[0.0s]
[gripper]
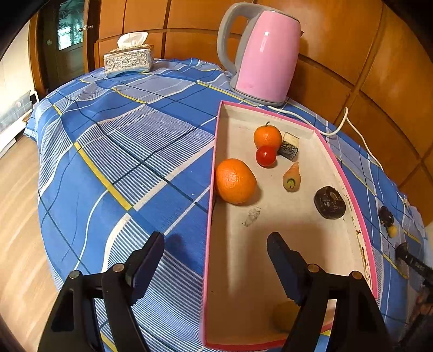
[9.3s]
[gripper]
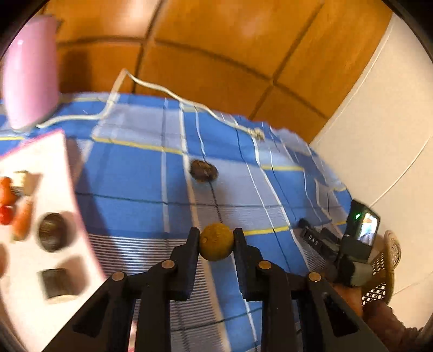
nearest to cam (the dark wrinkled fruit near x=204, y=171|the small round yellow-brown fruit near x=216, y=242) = The small round yellow-brown fruit
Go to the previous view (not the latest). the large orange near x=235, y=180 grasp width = 35 millimetres
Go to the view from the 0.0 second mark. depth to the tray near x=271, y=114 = 251 millimetres
